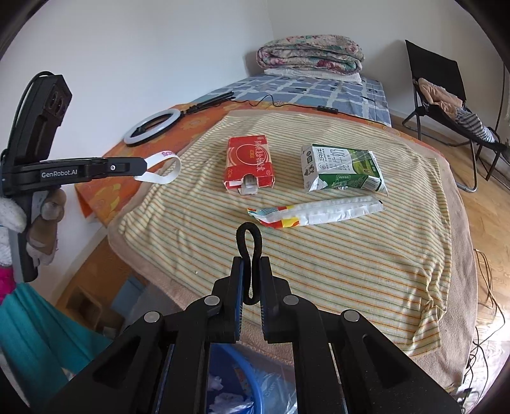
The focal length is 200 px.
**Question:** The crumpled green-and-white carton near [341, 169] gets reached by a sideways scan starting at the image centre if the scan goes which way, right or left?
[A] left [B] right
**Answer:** [B] right

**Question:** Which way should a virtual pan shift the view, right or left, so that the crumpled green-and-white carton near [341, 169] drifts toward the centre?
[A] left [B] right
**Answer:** [B] right

